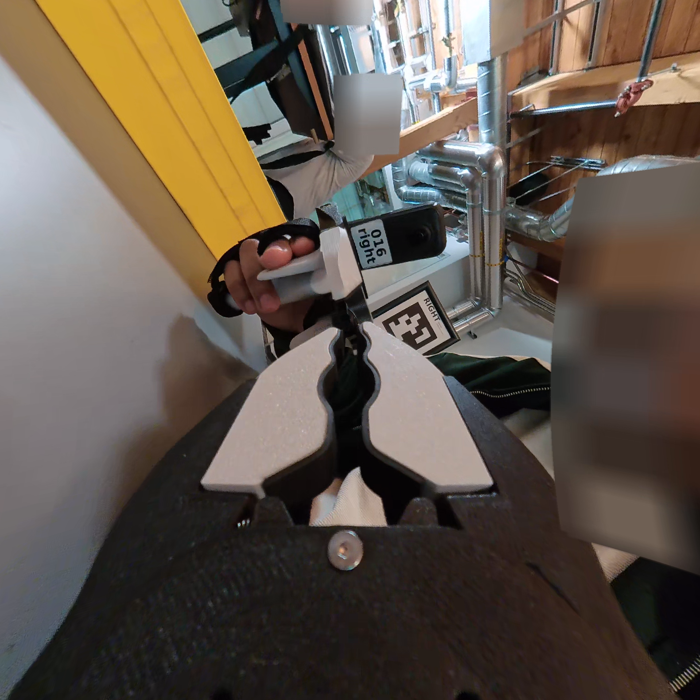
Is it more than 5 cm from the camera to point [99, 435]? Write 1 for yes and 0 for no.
1

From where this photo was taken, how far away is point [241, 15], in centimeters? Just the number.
155.9

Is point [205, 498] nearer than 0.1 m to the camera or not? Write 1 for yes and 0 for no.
1

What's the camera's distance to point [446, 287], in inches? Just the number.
137.1

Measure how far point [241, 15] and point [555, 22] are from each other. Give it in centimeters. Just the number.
239.4

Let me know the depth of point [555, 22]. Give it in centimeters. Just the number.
226.6

